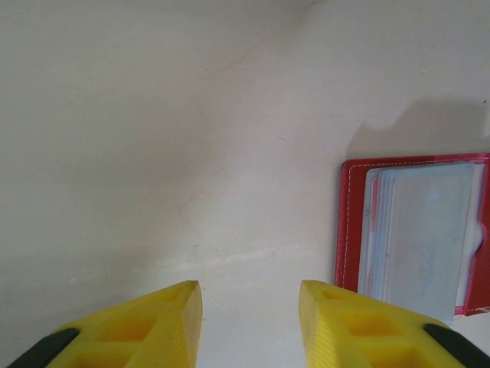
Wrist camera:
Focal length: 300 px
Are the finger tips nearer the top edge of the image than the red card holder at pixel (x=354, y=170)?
no
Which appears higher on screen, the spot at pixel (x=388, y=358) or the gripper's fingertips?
the gripper's fingertips
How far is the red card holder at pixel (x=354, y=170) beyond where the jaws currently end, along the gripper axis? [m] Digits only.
0.062
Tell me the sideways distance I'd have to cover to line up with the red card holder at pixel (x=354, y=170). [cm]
right by 5.0
